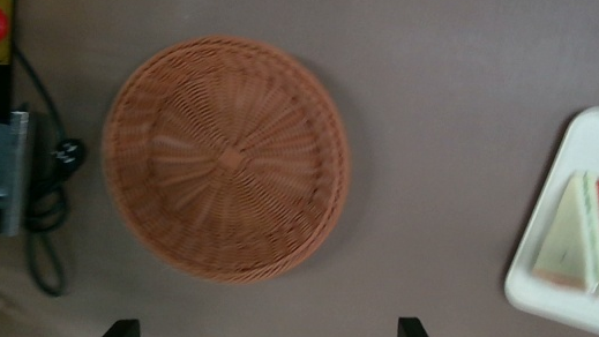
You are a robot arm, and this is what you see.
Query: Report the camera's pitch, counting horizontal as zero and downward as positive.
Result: Approx. 76 degrees
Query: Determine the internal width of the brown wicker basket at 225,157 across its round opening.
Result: Approx. 0.275 m
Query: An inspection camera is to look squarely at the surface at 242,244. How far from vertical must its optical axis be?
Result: Approx. 33 degrees
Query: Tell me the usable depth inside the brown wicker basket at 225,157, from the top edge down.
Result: Approx. 0.038 m
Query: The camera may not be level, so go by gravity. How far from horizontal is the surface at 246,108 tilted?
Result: Approx. 6 degrees
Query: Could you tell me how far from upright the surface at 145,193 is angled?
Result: Approx. 50 degrees
